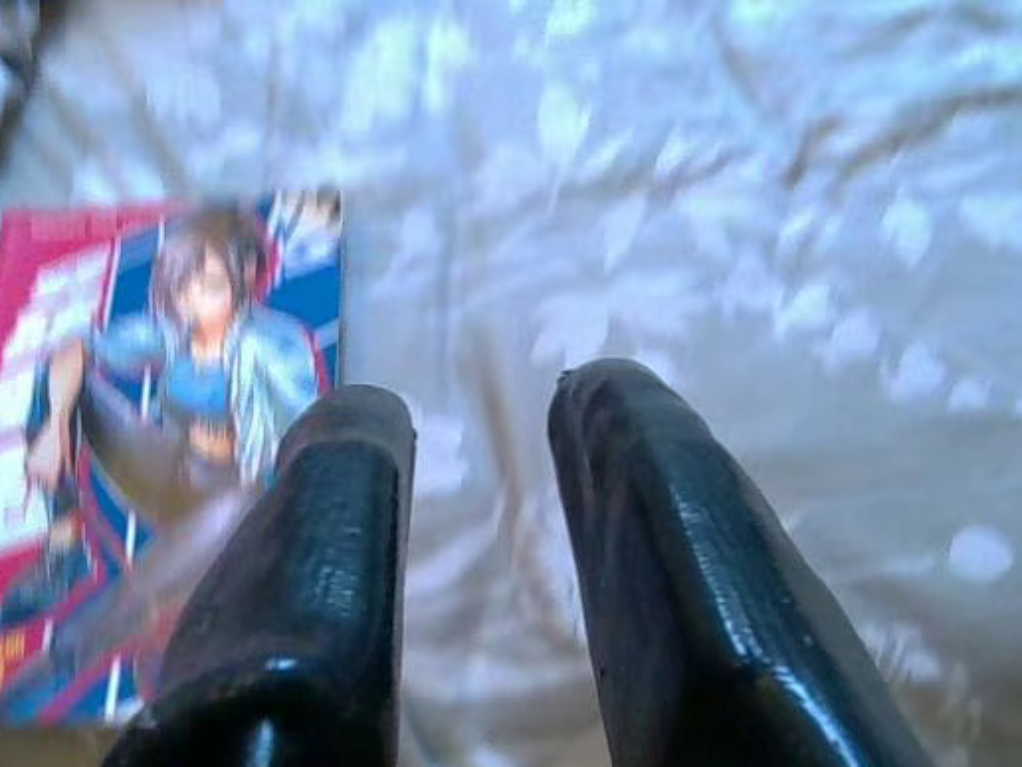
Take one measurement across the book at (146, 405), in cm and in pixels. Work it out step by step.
Actual size ≈ 20.9 cm
Endpoints: (80, 722), (188, 204)
Size in pixels = √((188 - 80)² + (722 - 204)²) = 529 px
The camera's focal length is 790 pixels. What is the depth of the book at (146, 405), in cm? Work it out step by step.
Depth = focal length × actual size / size in pixels = 790 × 20.9 / 529 = 31.2 cm
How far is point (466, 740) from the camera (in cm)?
28.2
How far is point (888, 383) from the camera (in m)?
0.310
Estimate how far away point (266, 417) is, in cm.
29.8
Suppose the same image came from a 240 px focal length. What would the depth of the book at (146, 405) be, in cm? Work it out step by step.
Depth = focal length × actual size / size in pixels = 240 × 20.9 / 529 = 9.5 cm
